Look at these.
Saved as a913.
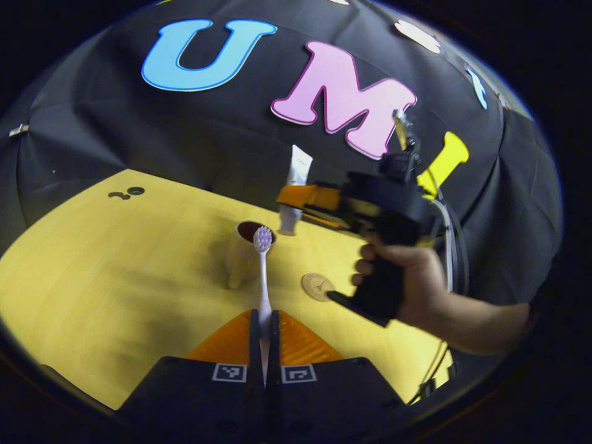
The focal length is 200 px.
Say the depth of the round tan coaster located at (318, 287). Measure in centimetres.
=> Roughly 40.8 cm
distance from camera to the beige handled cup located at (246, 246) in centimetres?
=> Roughly 28.0 cm
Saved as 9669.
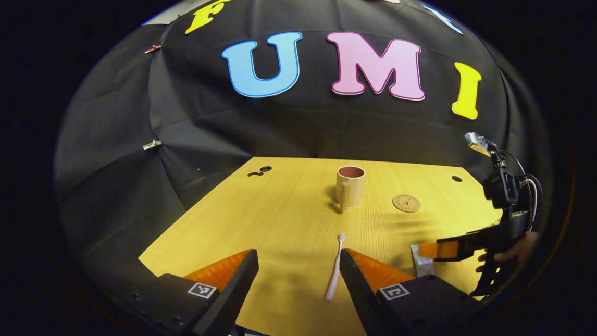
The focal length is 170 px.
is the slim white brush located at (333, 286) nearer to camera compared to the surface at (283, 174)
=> Yes
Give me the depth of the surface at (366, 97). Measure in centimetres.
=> Roughly 52.1 cm
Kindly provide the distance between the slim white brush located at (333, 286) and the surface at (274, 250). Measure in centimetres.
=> Roughly 15.1 cm
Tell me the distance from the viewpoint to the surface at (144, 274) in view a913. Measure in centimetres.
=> Roughly 24.3 cm
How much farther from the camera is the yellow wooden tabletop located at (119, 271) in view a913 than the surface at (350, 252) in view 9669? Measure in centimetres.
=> 8.8 cm
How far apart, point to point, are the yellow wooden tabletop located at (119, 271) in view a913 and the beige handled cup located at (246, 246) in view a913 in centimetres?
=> Roughly 22.5 cm
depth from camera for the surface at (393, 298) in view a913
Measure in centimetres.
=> Roughly 15.3 cm
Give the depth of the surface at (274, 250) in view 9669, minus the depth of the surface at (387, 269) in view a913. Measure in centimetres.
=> 14.5 cm
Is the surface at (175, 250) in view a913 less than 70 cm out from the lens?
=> Yes
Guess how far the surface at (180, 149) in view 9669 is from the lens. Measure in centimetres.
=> Roughly 62.9 cm
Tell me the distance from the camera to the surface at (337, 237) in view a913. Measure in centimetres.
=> Roughly 67.8 cm
